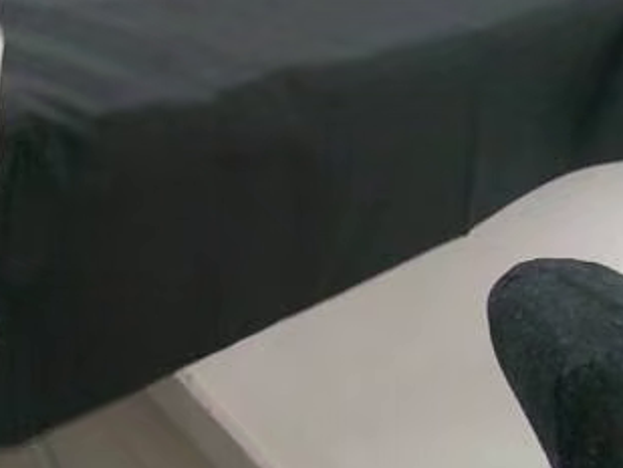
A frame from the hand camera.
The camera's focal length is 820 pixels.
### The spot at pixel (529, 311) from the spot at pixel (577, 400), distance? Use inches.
They're about 0.6 in apart.

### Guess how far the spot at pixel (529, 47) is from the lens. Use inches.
Estimated at 16.9 in.

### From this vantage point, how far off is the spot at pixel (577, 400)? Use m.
Approximately 0.084 m.

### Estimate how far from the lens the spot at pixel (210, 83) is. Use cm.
28.0 cm or so.

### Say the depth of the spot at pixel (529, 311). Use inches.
Its depth is about 3.8 in.

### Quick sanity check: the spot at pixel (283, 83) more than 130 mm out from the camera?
Yes.

